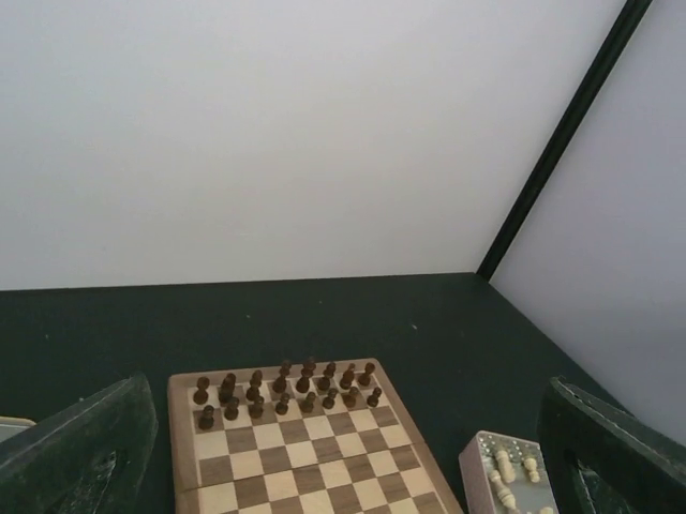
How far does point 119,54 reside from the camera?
480mm

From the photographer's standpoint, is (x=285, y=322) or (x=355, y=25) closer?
(x=355, y=25)

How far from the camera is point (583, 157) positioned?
2.803 ft

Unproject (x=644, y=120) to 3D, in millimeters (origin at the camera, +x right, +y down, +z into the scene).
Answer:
(548, -255, 760)

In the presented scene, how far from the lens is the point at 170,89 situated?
52.4 cm

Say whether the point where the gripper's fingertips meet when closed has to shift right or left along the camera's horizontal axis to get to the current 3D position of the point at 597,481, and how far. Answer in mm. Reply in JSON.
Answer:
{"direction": "right", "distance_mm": 47}

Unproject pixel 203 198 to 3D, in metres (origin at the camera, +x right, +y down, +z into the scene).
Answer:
(-0.213, -0.092, 0.631)

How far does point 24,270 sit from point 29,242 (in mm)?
47

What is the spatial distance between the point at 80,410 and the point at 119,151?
55.4 centimetres

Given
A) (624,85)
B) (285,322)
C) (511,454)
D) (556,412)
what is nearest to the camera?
(556,412)

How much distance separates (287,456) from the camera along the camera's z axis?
1.477ft

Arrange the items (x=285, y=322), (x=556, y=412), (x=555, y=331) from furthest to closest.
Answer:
(x=555, y=331) > (x=285, y=322) > (x=556, y=412)

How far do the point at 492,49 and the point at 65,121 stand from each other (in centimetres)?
64.1

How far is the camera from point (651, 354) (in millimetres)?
752

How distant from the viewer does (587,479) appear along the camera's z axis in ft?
0.263

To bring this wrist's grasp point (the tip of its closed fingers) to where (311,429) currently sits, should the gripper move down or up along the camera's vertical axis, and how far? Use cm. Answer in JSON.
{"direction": "down", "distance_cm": 16.5}

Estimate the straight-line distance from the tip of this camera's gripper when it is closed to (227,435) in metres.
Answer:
0.407

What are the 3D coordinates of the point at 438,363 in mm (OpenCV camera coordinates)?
(156, 171, 695)

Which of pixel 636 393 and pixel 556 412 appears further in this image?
pixel 636 393

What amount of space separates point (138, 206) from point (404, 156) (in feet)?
1.451

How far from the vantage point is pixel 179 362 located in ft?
1.774

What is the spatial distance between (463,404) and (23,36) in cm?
71.4

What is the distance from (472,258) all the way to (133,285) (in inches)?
29.40

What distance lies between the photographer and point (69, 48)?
45.7 cm

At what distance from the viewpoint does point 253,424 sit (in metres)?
0.470

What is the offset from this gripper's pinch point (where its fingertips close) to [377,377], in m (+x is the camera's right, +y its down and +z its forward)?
(0.046, 0.132, 0.497)

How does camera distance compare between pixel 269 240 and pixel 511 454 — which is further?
pixel 269 240
